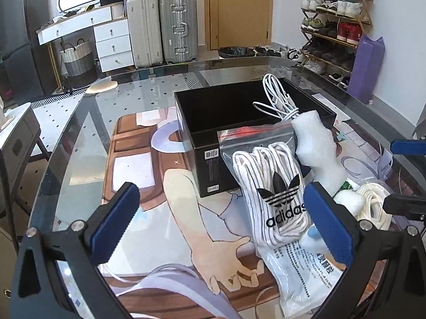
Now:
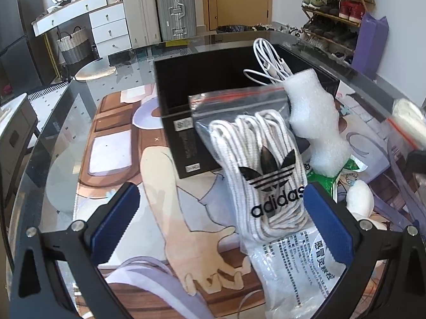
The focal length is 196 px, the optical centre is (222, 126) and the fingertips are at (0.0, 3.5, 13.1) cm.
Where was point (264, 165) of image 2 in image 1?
[275, 187]
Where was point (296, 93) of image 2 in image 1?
[302, 130]
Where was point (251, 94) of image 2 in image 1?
[266, 130]
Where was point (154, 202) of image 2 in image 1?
[179, 218]
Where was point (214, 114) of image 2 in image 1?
[236, 146]
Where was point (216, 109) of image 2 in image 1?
[238, 142]
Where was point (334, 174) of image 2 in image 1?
[332, 194]
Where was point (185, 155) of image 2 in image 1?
[209, 178]
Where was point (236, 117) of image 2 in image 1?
[253, 149]
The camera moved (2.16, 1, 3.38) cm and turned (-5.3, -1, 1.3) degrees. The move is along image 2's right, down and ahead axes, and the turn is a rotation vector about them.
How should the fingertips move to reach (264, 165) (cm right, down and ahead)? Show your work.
Same point in image 1: (275, 187)
Lens distortion: too large to triangulate
Depth by eye ≈ 12.9 cm
Right of the camera ≈ 2.9 cm
Down from the camera ≈ 2.7 cm
From the fingertips = (right, down, depth) − fingertips = (2.9, 2.7, 12.9) − (0.0, 3.5, 13.1) = (2.9, -0.8, -0.2) cm
Between the fingers? maybe
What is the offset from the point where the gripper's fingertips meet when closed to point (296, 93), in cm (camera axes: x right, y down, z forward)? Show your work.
Same point in image 1: (302, 130)
Lens distortion: too large to triangulate
Depth by eye ≈ 13.9 cm
Right of the camera ≈ 5.6 cm
Down from the camera ≈ -2.5 cm
From the fingertips = (right, down, depth) − fingertips = (5.6, -2.5, 13.9) − (0.0, 3.5, 13.1) = (5.6, -6.0, 0.8) cm
Between the fingers? no
